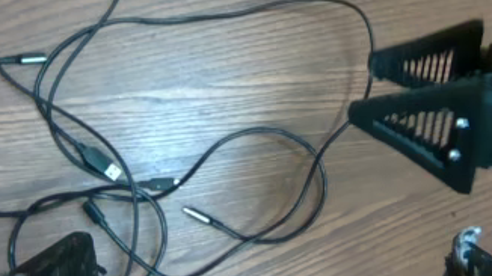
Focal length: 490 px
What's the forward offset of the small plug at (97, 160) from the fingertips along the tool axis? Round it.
32 cm
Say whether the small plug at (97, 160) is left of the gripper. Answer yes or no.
yes
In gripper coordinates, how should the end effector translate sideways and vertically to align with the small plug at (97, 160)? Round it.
17 cm left and 20 cm down
